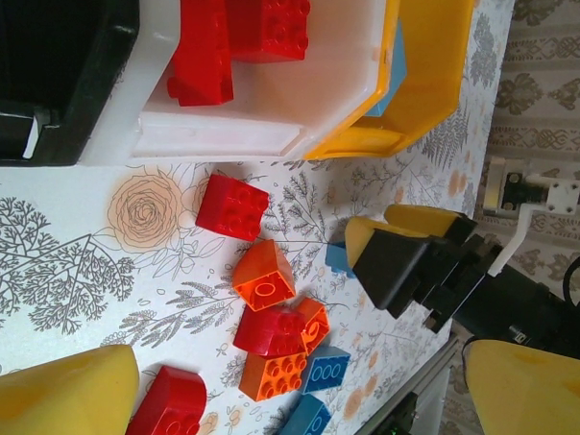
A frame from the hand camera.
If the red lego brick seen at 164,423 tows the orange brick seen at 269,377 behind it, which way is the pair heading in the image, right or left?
Left
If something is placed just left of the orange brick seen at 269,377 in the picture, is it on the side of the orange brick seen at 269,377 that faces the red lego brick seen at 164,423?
Yes
